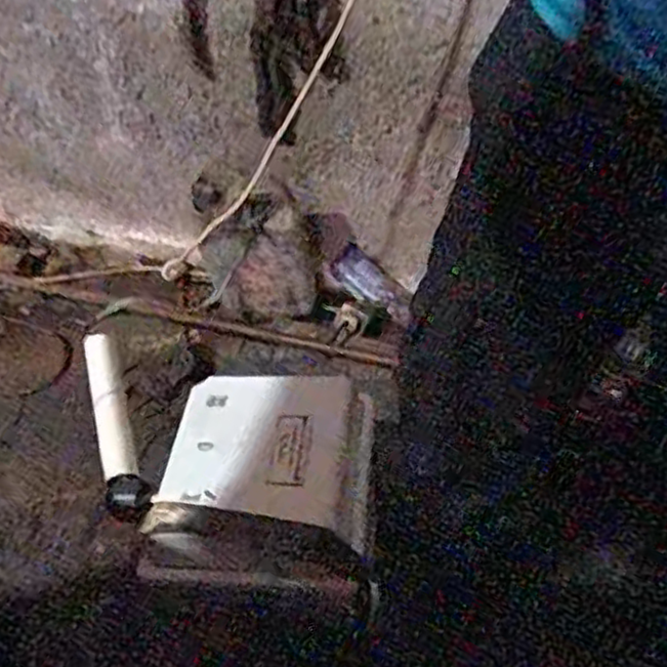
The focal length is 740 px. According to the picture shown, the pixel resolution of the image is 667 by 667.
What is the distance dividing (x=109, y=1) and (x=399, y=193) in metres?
0.540

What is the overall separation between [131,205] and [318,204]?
14.83 inches

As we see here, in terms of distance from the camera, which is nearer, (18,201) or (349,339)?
(349,339)

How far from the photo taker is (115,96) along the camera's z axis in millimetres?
1288

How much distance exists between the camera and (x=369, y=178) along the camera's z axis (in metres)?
1.303

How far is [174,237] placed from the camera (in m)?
1.459

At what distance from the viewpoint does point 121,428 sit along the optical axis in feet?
1.405

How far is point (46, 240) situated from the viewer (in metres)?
1.506

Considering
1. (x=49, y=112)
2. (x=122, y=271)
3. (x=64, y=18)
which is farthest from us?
(x=122, y=271)

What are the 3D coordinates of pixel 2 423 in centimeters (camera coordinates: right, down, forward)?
(-57.1, 15.5, 125.6)

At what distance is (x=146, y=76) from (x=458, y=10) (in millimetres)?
509

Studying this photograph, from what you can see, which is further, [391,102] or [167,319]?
[167,319]

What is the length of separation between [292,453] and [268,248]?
3.017 ft

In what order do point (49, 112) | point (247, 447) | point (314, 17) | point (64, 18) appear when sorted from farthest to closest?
point (49, 112), point (64, 18), point (314, 17), point (247, 447)

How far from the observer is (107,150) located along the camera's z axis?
4.469ft

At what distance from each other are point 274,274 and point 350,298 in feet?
0.492

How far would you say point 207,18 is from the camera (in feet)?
3.821

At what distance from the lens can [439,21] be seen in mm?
1082

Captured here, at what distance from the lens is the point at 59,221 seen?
1.492 meters

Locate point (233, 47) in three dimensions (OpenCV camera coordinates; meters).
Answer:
(-0.155, -0.436, 1.185)

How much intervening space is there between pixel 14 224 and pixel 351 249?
2.298ft

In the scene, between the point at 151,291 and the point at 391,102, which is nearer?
the point at 391,102

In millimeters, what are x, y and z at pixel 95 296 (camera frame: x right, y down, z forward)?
(-463, -71, 1448)
